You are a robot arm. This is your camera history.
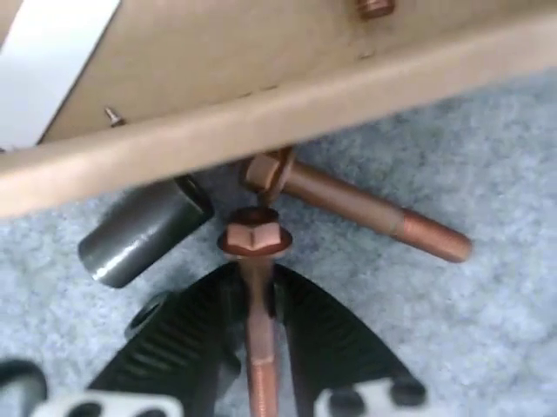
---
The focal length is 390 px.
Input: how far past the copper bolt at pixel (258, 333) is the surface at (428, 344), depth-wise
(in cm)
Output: 2.4
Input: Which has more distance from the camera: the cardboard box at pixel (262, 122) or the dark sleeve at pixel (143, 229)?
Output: dark sleeve
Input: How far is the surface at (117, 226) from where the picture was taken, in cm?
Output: 10.3
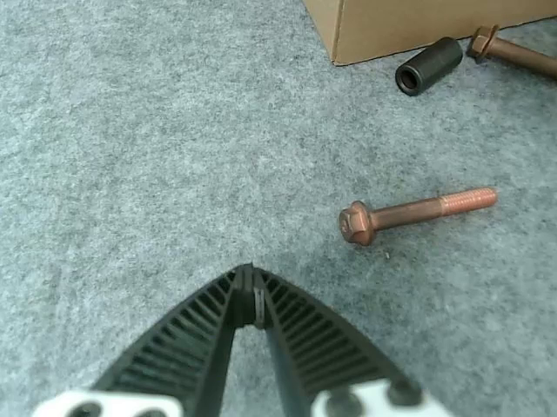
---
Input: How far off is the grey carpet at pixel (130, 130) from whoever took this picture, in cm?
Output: 21.1
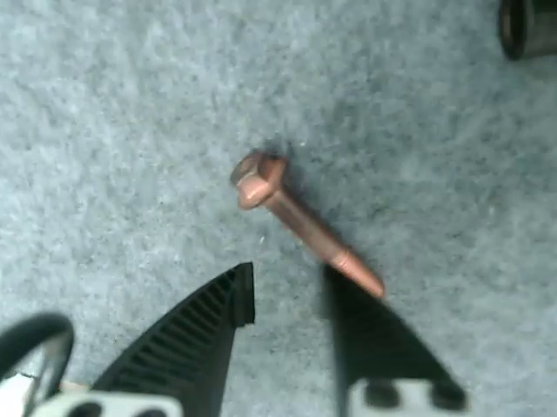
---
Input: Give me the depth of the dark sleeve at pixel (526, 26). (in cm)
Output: 8.6
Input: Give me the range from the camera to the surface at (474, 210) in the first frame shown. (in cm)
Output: 12.5
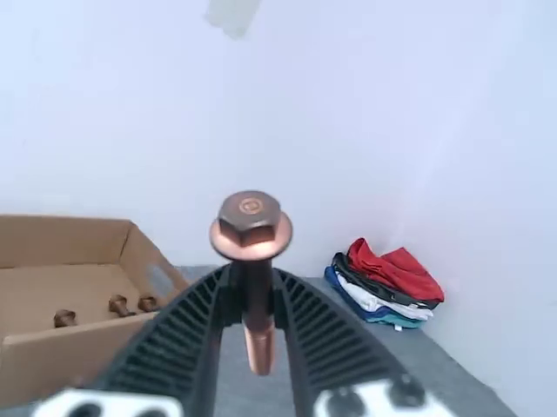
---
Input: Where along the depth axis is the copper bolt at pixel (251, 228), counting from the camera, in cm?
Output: 10.1
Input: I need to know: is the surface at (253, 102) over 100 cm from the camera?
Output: No.
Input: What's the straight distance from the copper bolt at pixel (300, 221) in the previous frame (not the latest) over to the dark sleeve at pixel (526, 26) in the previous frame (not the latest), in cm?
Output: 7.9
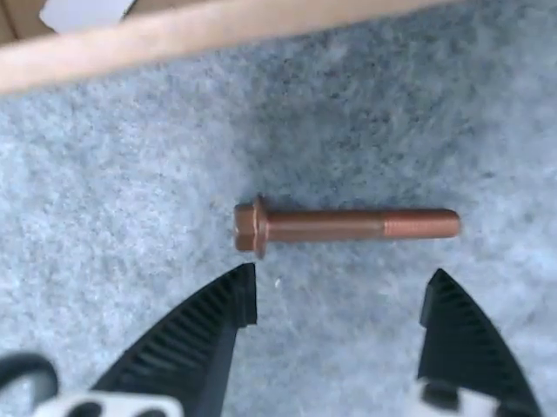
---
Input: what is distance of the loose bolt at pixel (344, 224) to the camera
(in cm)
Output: 12.9
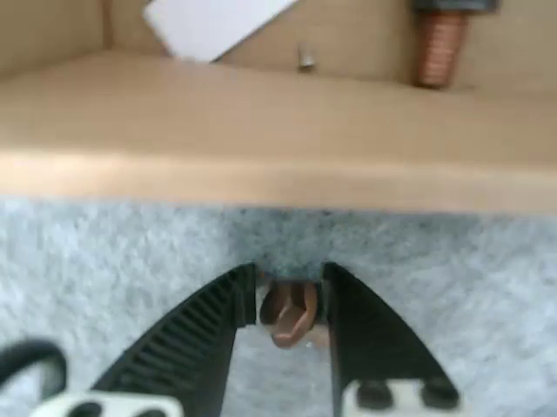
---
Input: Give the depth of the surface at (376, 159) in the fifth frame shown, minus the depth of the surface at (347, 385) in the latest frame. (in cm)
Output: 4.9
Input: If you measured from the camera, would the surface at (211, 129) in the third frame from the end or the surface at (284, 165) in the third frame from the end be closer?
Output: surface at (211, 129) in the third frame from the end
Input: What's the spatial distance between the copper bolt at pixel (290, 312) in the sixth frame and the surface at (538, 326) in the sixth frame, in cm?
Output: 8.3
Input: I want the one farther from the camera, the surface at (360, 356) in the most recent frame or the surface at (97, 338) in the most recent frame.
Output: surface at (97, 338) in the most recent frame
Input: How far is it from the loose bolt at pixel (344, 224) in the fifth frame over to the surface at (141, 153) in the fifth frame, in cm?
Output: 6.9
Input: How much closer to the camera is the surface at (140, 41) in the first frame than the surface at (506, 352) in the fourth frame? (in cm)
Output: 53.8
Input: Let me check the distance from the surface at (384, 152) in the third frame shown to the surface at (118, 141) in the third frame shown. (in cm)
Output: 8.8
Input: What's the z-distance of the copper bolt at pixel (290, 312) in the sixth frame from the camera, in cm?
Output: 11.7
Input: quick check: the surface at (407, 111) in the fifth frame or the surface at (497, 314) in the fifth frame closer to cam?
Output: surface at (407, 111) in the fifth frame
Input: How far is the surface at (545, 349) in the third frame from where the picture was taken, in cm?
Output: 16.5
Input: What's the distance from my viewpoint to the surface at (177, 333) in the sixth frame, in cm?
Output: 9.6
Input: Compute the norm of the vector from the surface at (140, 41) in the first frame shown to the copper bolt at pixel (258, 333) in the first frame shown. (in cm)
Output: 8.6
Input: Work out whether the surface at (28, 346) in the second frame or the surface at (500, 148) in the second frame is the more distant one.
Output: surface at (500, 148) in the second frame
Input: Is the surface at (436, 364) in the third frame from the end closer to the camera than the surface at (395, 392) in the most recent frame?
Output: No.
